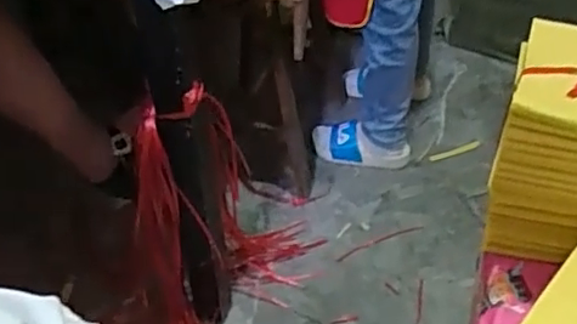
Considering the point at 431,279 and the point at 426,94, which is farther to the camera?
the point at 426,94

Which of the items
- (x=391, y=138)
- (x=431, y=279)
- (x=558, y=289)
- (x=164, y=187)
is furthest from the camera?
(x=391, y=138)

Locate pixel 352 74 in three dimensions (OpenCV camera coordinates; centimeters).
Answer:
(16.2, -21.8, 177.9)

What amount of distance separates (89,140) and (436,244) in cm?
72.8

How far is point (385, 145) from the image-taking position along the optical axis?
1.613m

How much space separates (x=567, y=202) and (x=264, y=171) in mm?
1312

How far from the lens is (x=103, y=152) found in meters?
1.235

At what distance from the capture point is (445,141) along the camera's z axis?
5.633 feet

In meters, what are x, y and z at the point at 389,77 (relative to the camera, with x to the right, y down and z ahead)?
(0.214, -0.180, 1.505)

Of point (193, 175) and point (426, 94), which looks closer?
point (193, 175)

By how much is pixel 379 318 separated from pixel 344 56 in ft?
2.268

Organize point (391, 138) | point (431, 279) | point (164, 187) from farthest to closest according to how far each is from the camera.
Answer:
1. point (391, 138)
2. point (431, 279)
3. point (164, 187)

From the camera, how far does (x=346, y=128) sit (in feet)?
5.419

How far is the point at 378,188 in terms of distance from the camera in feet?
5.346

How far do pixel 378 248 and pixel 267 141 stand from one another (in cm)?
39.4

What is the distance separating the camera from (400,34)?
1.429 m

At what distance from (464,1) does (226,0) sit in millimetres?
948

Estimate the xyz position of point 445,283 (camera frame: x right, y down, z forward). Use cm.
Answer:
(31.3, 24.2, 140.5)

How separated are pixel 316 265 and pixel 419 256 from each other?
0.214 m

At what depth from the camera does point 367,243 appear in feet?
4.864

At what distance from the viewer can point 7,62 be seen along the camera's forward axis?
3.867 feet

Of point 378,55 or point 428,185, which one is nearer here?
point 378,55

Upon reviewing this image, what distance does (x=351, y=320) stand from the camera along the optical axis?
1.363 metres
